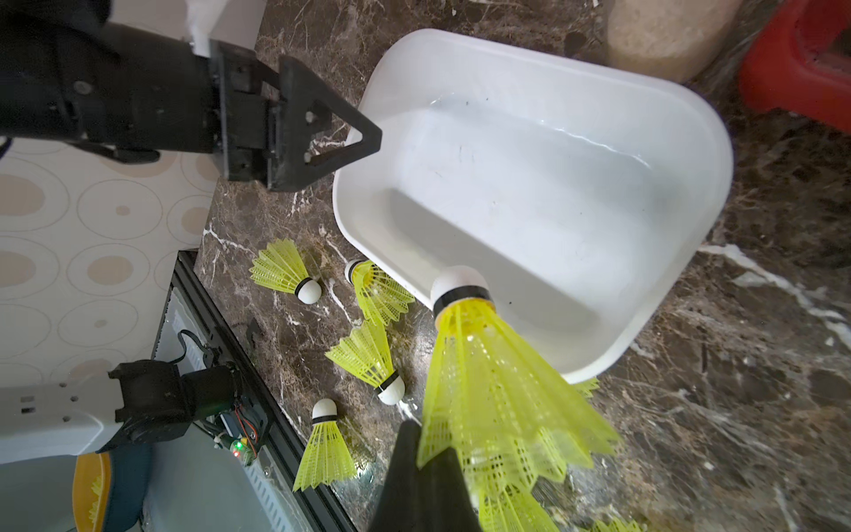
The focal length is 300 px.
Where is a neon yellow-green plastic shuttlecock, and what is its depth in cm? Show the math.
Position in the image: (382, 296)
Opposite edges: (345, 268), (399, 316)
Size in the image = sqrt((399 - 345)**2 + (316 - 268)**2) = 72 px
Physical size ~ 7.3 cm
Distance from the camera = focal length * physical size / size in the image = 300 * 7.3 / 72 = 30.4 cm
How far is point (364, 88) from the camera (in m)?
0.342
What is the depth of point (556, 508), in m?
0.223
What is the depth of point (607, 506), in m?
0.206
